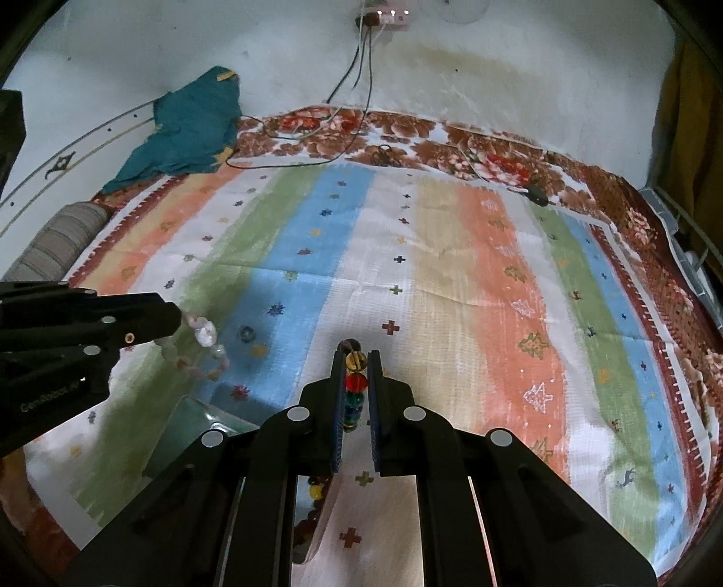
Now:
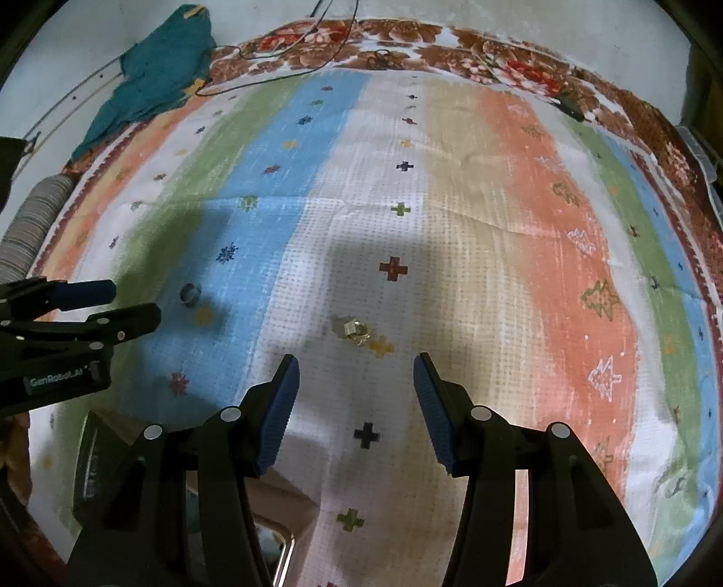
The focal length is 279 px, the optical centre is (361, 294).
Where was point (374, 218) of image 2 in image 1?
[379, 295]
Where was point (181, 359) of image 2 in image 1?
[242, 377]
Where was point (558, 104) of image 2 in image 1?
[526, 193]
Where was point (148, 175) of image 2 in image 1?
[194, 233]
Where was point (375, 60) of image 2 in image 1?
[378, 155]
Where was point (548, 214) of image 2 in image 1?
[498, 291]
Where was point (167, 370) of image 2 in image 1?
[231, 383]
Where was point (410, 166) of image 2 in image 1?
[403, 259]
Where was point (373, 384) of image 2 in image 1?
hidden
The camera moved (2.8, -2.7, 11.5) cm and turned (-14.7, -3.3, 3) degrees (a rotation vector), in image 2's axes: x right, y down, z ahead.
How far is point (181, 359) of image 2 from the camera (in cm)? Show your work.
In image 1: (242, 377)
Lens distortion: too large to triangulate
Estimated depth ≈ 17.4 cm
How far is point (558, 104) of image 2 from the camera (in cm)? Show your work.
In image 1: (526, 193)
Lens distortion: too large to triangulate
Estimated depth ≈ 36.8 cm
